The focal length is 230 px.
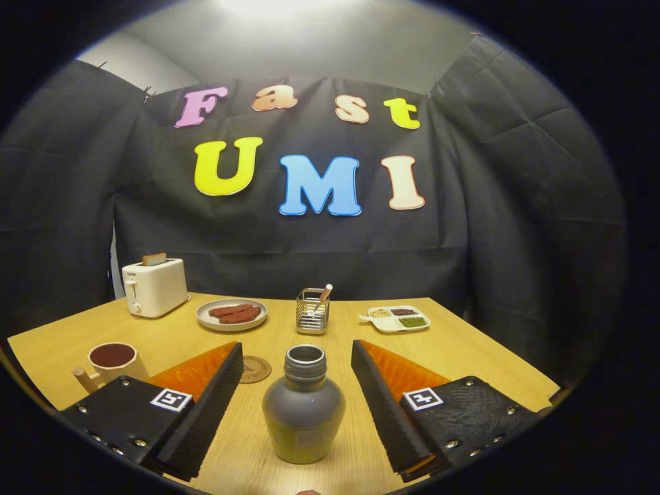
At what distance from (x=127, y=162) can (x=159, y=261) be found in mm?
913

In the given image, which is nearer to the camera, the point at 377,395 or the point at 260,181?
the point at 377,395

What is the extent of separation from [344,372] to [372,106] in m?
1.158

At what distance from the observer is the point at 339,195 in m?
0.868

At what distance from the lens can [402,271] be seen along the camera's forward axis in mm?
842

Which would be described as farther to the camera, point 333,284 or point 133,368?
point 333,284

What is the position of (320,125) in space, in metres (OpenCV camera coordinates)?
(-0.025, -0.617, 0.857)

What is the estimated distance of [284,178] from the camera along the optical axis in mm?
864

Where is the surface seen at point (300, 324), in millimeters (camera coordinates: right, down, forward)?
(-64, 204, 488)

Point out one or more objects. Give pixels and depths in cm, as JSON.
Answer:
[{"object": "table", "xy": [474, 350], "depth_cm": 35.3}]

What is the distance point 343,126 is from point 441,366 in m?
1.019

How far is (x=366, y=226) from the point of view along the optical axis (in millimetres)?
872

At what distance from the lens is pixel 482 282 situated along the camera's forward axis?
660 millimetres

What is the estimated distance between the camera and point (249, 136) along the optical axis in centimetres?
85.2

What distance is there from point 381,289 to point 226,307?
0.575 m

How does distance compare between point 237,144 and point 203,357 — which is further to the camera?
point 237,144

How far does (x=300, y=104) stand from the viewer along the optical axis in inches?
33.48

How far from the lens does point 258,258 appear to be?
874mm
